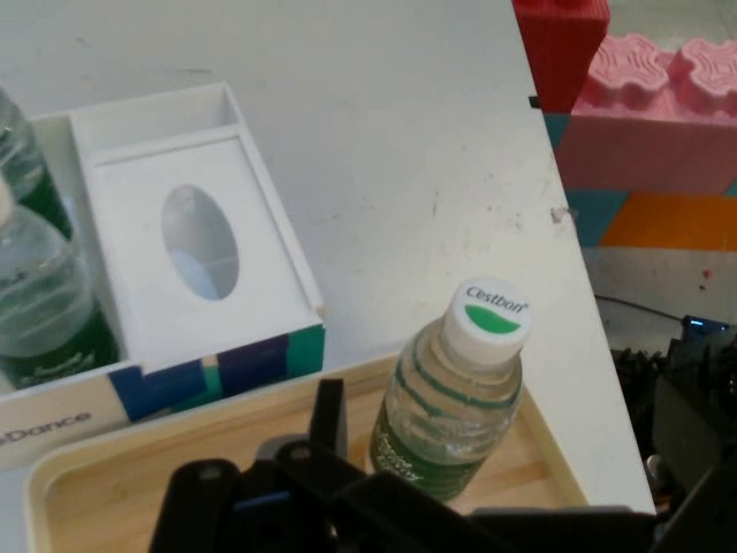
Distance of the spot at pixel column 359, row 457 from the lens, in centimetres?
Approximately 41.6 cm.
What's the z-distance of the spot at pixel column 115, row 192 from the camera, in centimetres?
Approximately 42.1 cm.
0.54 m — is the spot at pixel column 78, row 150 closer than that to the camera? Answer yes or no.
Yes.
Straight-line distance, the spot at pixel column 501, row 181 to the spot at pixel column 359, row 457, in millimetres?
Approximately 256 mm.
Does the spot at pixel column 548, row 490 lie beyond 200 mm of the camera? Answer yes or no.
Yes.
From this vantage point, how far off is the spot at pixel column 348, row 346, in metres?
Approximately 0.462 m.
